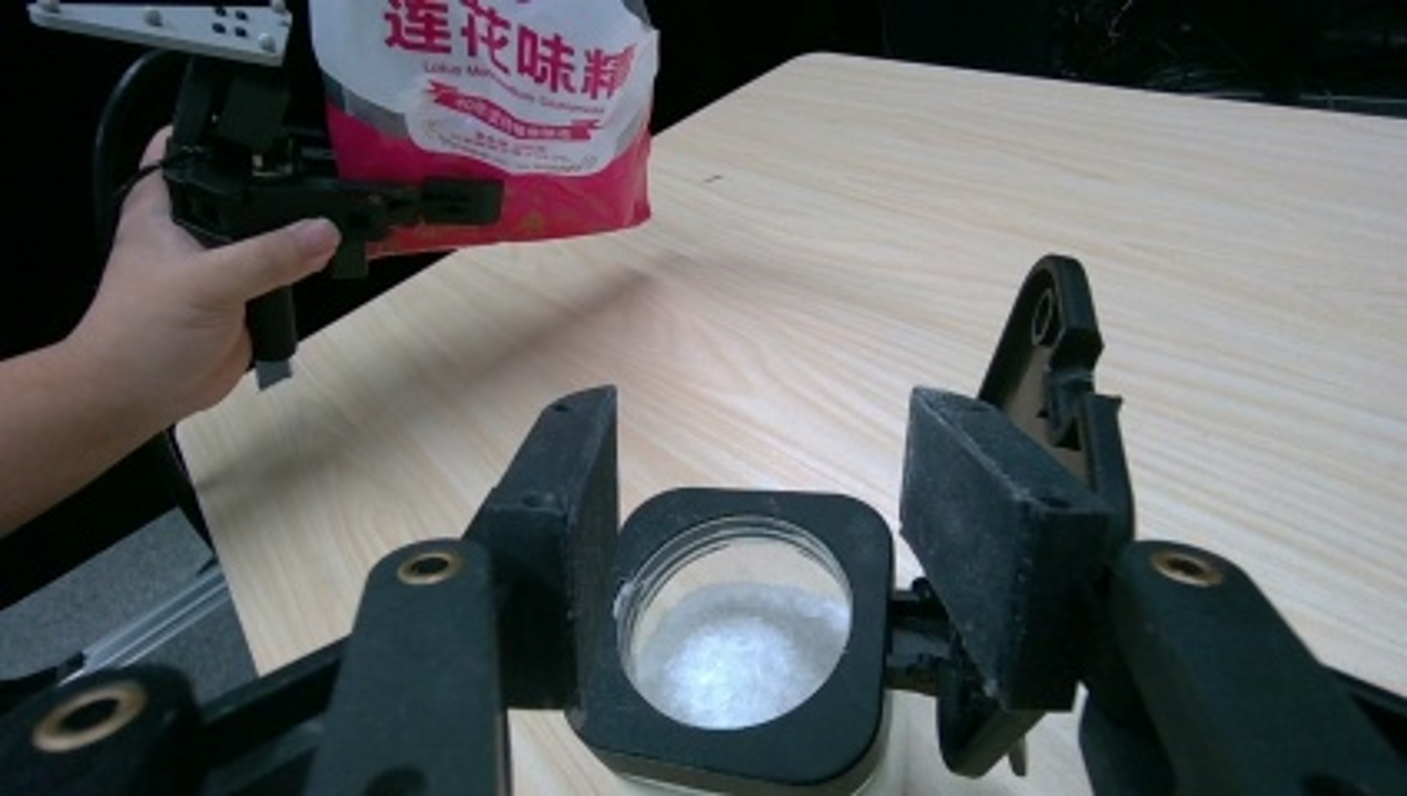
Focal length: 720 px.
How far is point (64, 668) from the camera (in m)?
1.16
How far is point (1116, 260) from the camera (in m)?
0.35
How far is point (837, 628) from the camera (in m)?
0.18
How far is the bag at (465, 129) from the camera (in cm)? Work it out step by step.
True span ~ 13.9 cm
Edge pixels: (330, 129), (645, 129)
Apparent span = 645 - 330 = 315 px
Depth = focal length * true span / apparent span = 720 * 13.9 / 315 = 31.8 cm
